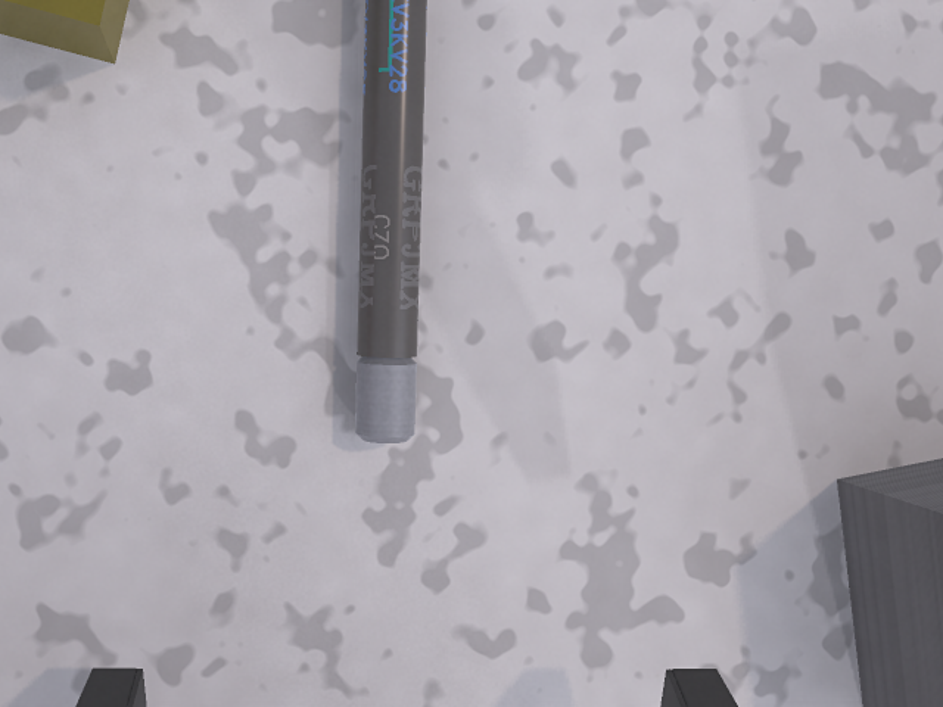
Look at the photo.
gripper to the spot at x=72, y=11: go left or go right? -> left
To line the tool tip up with the spot at x=853, y=84, do you move up or down in the image? -> up
To aim at the spot at x=89, y=391, where should the TCP go, across and up or down? Measure in centimetres. -> 4.4 centimeters left / 3.5 centimeters up
How much should the hand move in the plane at right angles to the fingers to point right at the pen @ x=391, y=218? Measure in centimetres. -> 0.2 centimeters left / 5.8 centimeters up
How far is the pen @ x=391, y=218 from me, looking through this camera? Measure in centimetres. -> 14.4 centimeters
For the spot at x=72, y=11, give the up-or-down offset from the gripper's boresight in the wrist image. Measure in centimetres. -> 8.7 centimeters up
Check: the spot at x=853, y=84 lies to the left of the end effector? Yes or no? -> no
